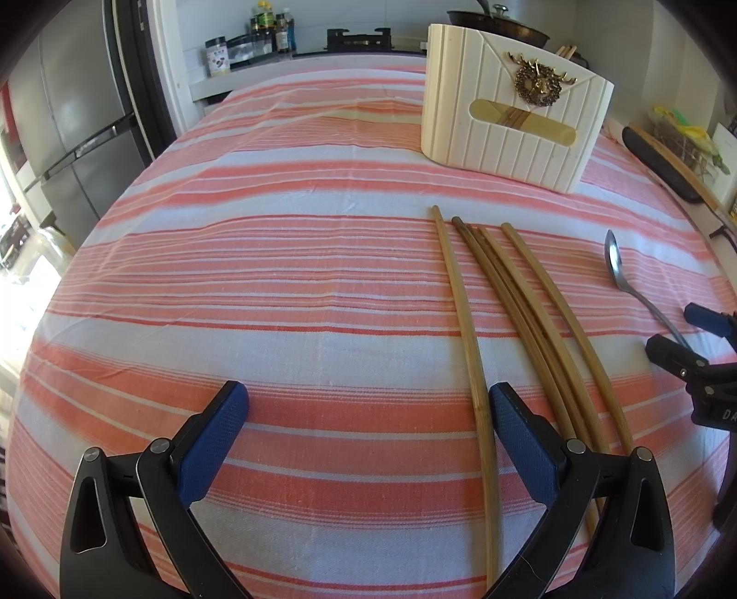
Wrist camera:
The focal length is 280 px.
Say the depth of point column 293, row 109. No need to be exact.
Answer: 31 cm.
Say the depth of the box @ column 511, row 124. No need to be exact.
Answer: 17 cm.
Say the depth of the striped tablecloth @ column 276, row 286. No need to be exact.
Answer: 14 cm.
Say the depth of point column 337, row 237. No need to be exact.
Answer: 16 cm.
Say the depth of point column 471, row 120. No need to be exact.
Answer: 17 cm.
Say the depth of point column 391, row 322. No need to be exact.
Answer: 13 cm.
